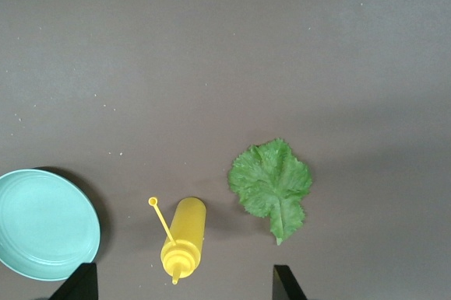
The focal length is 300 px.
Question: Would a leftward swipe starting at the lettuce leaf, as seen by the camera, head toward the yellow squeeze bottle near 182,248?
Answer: yes

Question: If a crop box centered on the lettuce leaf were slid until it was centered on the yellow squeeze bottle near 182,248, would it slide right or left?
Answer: left

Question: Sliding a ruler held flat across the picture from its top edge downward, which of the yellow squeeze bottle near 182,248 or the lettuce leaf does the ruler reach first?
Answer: the lettuce leaf

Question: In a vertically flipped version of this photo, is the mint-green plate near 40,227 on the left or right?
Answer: left

